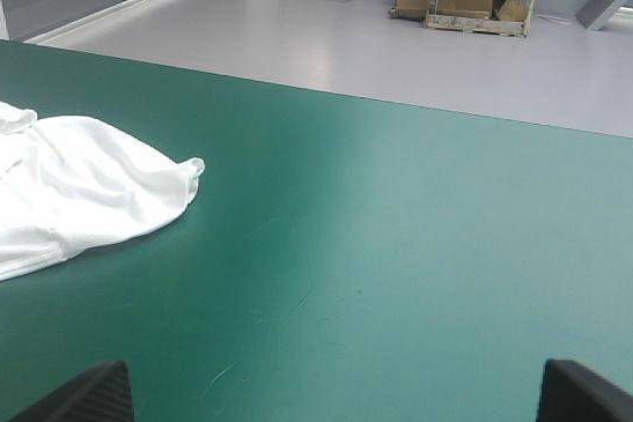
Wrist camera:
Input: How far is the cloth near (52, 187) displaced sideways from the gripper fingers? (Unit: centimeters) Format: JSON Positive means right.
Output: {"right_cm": -21.7}
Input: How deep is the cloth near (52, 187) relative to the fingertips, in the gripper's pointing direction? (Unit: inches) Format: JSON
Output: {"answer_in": 13.3}
